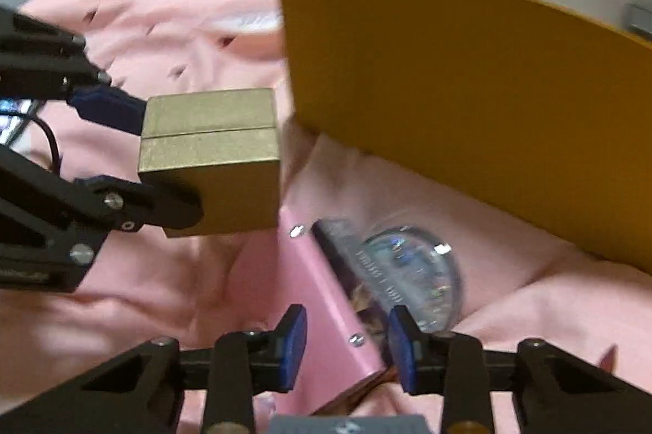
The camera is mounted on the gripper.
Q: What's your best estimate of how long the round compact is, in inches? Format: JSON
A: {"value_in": 2.4}
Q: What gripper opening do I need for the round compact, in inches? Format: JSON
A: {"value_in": 1.3}
